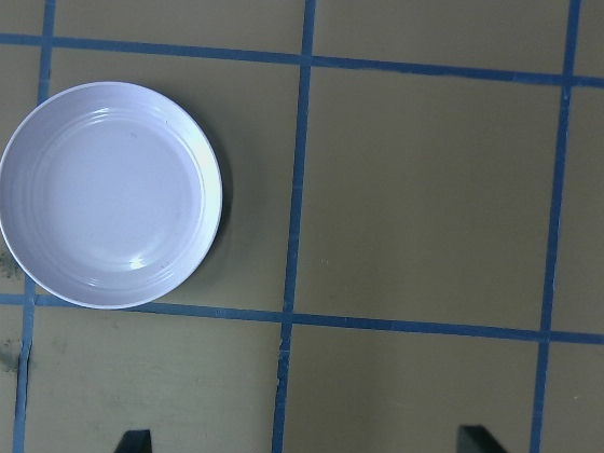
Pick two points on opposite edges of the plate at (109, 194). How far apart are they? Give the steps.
Physical size ≈ 19.7 cm
Edges: (108, 82), (108, 307)
Apparent size = 307 - 82 = 225 px
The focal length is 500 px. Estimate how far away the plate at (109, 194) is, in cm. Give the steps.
Distance = focal length × physical size / apparent size = 500 × 19.7 / 225 = 43.8 cm
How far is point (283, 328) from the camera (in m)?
0.461
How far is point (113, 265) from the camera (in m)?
0.457
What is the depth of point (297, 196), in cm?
46.0
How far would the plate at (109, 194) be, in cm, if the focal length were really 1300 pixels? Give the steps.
Distance = focal length × physical size / apparent size = 1300 × 19.7 / 225 = 113.8 cm
